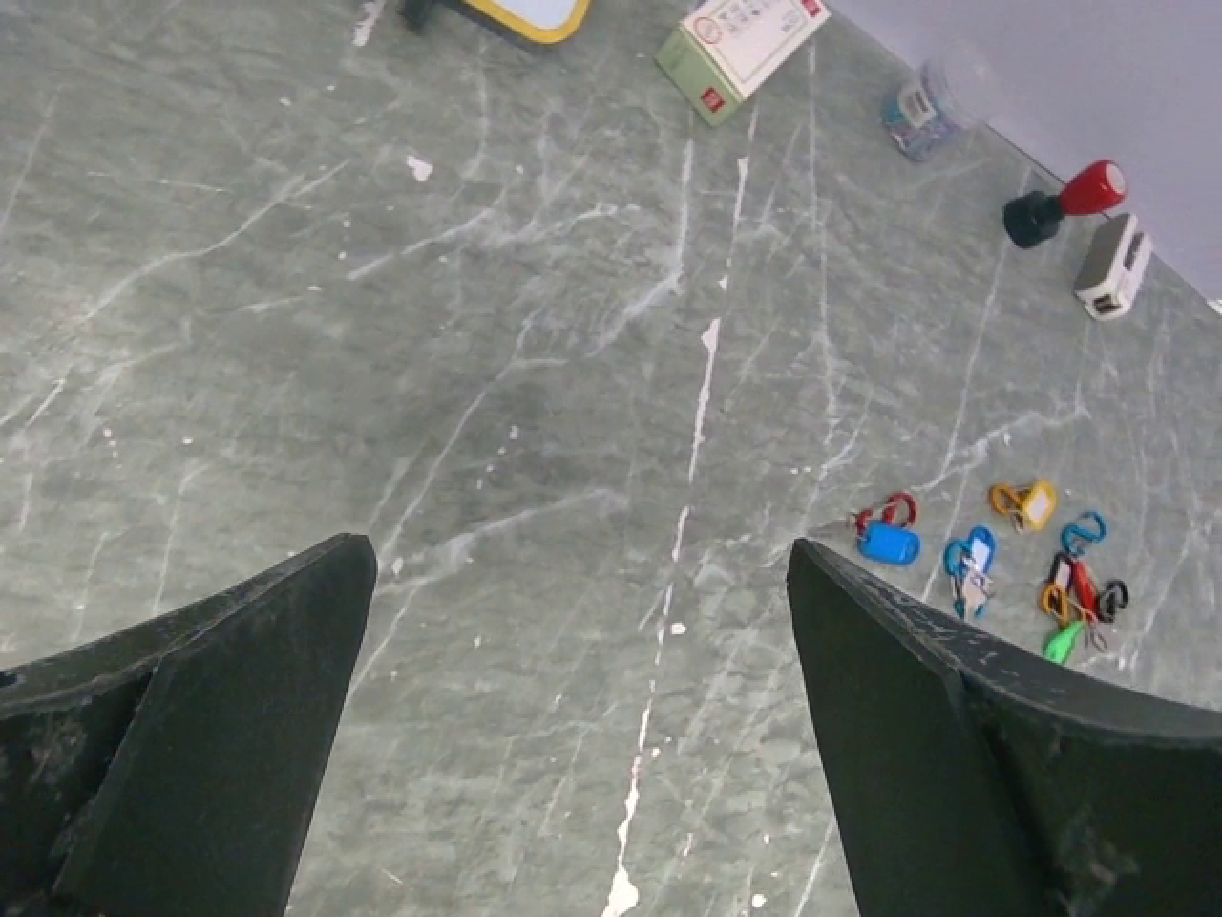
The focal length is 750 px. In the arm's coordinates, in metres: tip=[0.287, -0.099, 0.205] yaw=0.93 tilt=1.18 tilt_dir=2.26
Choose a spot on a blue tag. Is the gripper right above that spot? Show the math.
Blue tag: pixel (884, 543)
Going straight down, the gripper lands at: (388, 605)
Offset right in the picture ~ 0.287 m
Offset up in the picture ~ 0.045 m
Picture right, in the arm's axes = (cos(yaw), sin(yaw)) = (cos(0.93), sin(0.93)) = (0.598, 0.802)
Picture up, in the arm's axes = (-sin(yaw), cos(yaw)) = (-0.802, 0.598)
Move = offset right * picture right + offset up * picture up = 0.287 * (0.598, 0.802) + 0.045 * (-0.802, 0.598) = (0.136, 0.257) m
New position = tip + move = (0.287, -0.099) + (0.136, 0.257) = (0.423, 0.158) m
Length of the move = sqrt(0.136**2 + 0.257**2) = 0.291 m
Lined up (within 0.02 m)? 0.291 >= 0.02, so no
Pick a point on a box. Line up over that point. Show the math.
Box: pixel (732, 42)
Going straight down, the gripper lands at: (388, 605)
Offset right in the picture ~ 0.158 m
Offset up in the picture ~ 0.320 m
Picture right, in the arm's axes = (cos(yaw), sin(yaw)) = (cos(0.93), sin(0.93)) = (0.598, 0.802)
Picture up, in the arm's axes = (-sin(yaw), cos(yaw)) = (-0.802, 0.598)
Move = offset right * picture right + offset up * picture up = 0.158 * (0.598, 0.802) + 0.320 * (-0.802, 0.598) = (-0.162, 0.318) m
New position = tip + move = (0.287, -0.099) + (-0.162, 0.318) = (0.125, 0.219) m
Length of the move = sqrt((-0.162)**2 + 0.318**2) = 0.357 m
Lined up before the move (within 0.02 m)? 0.357 >= 0.02, so no
